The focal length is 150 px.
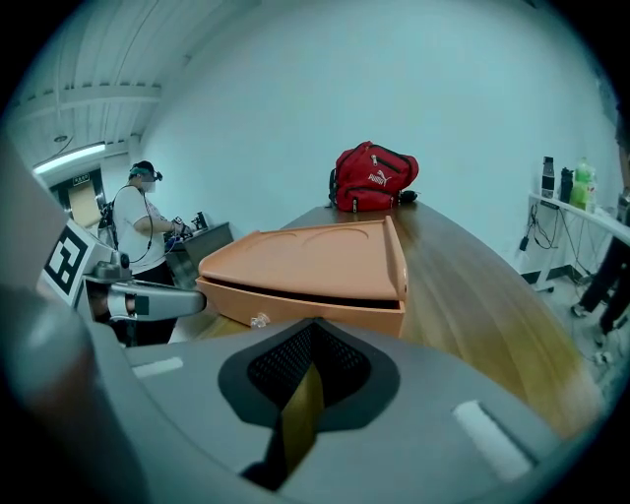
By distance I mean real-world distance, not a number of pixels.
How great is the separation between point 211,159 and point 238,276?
1.45 meters

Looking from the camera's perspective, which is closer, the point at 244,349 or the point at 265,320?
the point at 244,349

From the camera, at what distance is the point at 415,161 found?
0.52m

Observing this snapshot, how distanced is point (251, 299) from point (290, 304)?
0.144ft

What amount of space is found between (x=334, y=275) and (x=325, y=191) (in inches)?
33.18

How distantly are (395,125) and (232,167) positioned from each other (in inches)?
44.78

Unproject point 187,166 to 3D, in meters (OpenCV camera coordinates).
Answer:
(-1.327, -0.852, 1.133)

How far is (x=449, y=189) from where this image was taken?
24.43 inches

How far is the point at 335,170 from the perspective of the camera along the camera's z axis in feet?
2.20

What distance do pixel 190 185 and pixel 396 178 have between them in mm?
1829

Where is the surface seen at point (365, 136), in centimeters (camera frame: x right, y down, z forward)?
(26.4, -60.4, 66.2)

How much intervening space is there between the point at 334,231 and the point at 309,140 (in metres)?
0.84

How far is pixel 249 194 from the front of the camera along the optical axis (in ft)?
3.45

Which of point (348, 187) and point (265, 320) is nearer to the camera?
point (265, 320)

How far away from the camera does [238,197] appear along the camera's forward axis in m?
1.10

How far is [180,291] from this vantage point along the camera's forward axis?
12.3cm

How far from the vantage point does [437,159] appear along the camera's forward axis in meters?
0.58

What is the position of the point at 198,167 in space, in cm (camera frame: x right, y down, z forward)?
(-112.3, -77.9, 109.6)

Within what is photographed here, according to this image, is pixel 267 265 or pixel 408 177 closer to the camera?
pixel 267 265

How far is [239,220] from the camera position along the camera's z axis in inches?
47.13

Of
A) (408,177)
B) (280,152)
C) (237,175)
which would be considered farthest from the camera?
(237,175)

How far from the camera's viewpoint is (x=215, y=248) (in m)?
1.14

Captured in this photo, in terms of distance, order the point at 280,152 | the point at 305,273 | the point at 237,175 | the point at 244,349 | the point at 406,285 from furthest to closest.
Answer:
the point at 237,175, the point at 280,152, the point at 305,273, the point at 406,285, the point at 244,349
